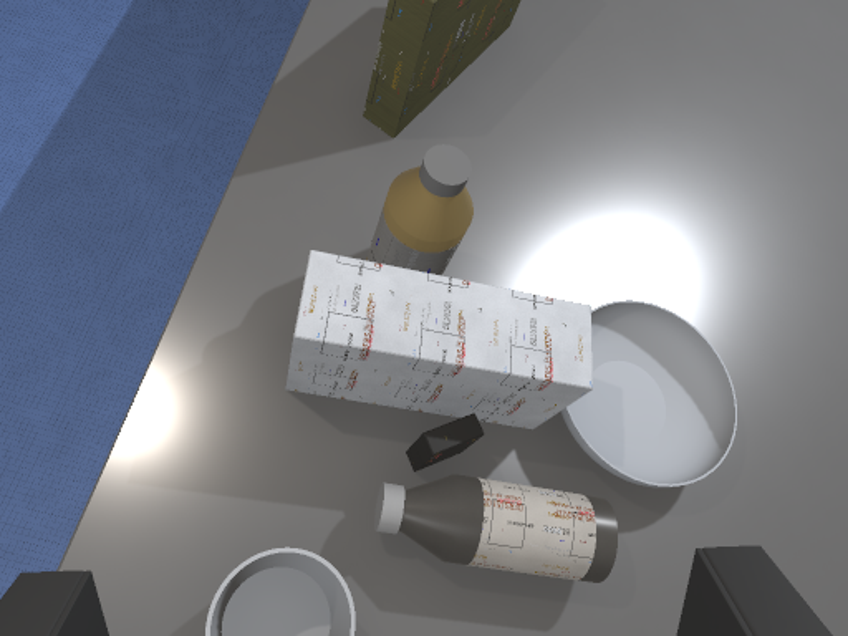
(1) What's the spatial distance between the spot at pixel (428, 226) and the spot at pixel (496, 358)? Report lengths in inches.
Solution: 3.7 inches
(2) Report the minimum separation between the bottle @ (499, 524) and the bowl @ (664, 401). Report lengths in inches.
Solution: 0.8 inches
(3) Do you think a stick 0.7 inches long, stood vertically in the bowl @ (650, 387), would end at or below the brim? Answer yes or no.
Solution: yes
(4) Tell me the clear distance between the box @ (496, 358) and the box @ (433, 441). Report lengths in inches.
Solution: 0.5 inches
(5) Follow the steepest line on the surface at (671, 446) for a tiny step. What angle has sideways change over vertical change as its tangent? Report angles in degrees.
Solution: 66°
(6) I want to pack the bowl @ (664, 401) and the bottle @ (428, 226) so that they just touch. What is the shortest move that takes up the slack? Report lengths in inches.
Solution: 4.1 inches
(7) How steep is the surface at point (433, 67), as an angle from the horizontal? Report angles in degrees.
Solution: 90°
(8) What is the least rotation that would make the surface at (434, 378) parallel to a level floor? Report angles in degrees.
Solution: 90°
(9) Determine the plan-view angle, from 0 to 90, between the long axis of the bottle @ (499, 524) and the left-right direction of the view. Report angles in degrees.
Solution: 6°
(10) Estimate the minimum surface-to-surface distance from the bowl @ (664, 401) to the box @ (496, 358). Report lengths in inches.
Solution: 0.2 inches
